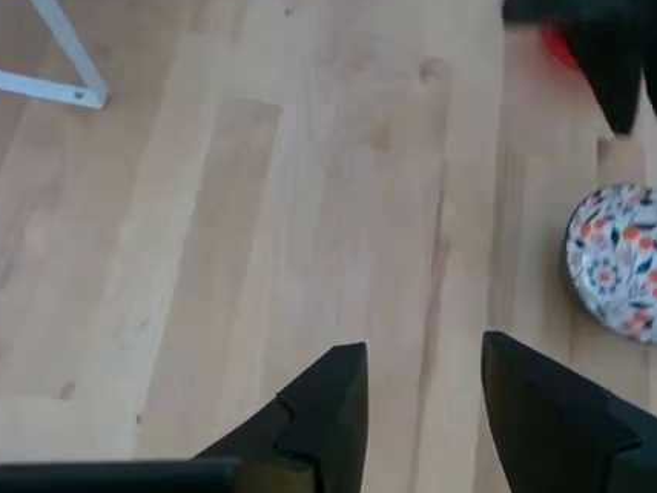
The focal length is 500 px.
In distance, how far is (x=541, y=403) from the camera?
0.235 feet

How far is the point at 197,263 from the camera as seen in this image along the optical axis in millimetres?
374

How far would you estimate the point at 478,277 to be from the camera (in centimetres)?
38.5

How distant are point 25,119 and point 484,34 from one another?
39.2cm

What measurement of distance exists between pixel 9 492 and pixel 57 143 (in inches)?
16.17

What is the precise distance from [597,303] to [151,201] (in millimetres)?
350

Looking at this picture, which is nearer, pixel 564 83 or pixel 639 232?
pixel 639 232

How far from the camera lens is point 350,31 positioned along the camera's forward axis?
44.7 cm

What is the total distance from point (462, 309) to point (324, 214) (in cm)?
13.0

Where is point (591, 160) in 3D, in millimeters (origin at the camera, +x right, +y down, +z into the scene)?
(235, -77, 425)

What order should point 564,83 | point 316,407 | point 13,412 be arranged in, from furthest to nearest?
1. point 564,83
2. point 13,412
3. point 316,407

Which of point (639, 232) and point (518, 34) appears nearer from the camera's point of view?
point (639, 232)

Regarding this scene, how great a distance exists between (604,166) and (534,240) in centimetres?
10.4

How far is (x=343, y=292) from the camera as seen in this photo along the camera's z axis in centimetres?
37.4

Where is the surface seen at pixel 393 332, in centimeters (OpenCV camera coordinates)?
(4.9, 6.4, 36.8)

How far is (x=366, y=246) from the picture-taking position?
1.268ft

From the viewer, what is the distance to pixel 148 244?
376 millimetres

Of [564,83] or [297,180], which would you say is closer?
[297,180]

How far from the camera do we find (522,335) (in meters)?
0.373

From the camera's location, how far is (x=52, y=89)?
1.331 feet

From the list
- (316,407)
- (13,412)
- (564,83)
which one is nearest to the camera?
(316,407)

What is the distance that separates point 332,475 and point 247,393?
29.6 cm

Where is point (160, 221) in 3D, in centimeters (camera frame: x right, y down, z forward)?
(-12.3, -1.8, 38.2)
